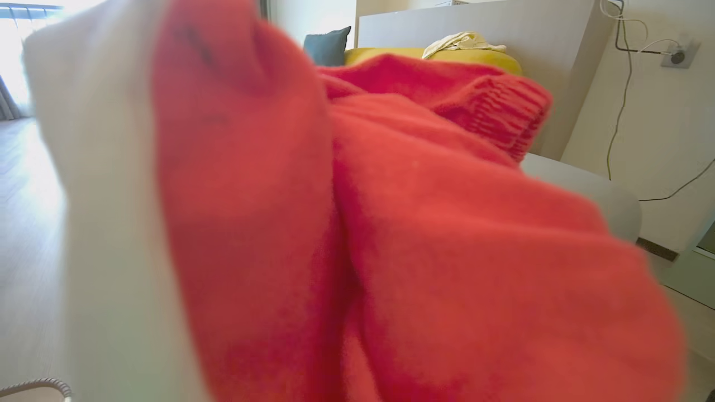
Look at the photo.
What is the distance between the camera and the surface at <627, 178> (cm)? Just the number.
98.9
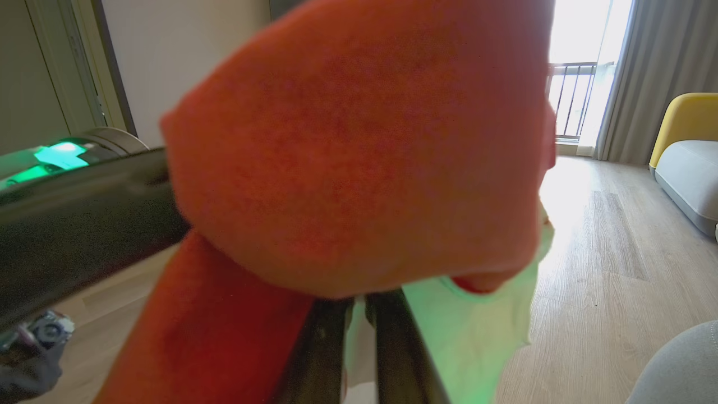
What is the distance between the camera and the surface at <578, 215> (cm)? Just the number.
147.7
